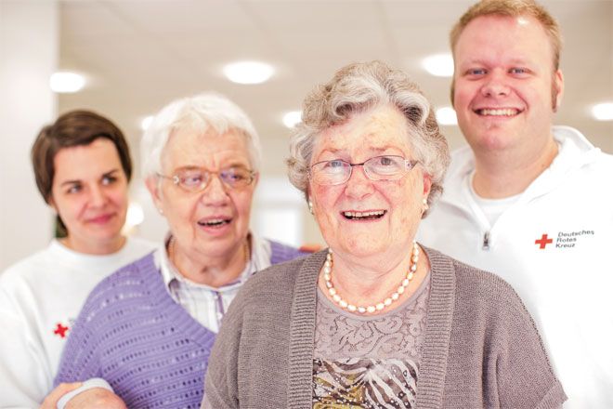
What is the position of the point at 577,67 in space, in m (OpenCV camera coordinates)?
(2.02, -1.02, 5.40)

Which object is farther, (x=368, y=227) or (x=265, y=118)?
(x=265, y=118)

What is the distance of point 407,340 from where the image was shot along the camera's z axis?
1.56 m

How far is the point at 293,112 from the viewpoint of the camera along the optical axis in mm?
7320

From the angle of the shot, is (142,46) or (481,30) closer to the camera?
(481,30)

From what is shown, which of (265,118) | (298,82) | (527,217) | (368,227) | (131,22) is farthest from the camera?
(265,118)

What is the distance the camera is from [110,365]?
6.77ft

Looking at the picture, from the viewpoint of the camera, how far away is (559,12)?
4.14 meters

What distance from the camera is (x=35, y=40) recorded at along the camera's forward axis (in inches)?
158

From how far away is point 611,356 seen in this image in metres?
1.90

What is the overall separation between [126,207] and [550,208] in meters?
1.56

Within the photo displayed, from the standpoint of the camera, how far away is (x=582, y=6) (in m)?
4.02

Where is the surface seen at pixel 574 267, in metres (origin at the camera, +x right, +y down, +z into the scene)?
(0.73, 0.17, 1.96)

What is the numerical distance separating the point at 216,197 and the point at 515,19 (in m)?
1.01

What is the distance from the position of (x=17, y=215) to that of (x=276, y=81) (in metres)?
2.68

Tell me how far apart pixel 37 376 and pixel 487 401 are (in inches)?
57.4

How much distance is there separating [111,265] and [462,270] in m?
1.52

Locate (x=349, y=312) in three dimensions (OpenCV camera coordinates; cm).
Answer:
(10, 24, 162)

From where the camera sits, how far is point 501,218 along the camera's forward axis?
2074mm

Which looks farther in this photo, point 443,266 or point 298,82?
point 298,82

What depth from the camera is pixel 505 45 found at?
2.09 metres

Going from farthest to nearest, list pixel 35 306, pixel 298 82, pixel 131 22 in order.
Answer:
pixel 298 82 → pixel 131 22 → pixel 35 306

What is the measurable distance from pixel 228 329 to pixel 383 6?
280 cm
